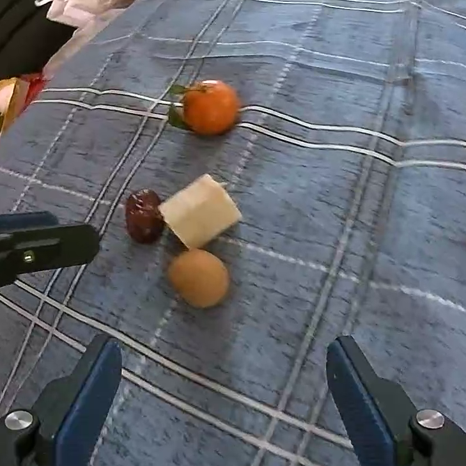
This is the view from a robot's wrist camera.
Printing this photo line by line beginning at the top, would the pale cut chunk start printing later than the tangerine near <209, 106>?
yes
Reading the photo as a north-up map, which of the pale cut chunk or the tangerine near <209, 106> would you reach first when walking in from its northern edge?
the tangerine
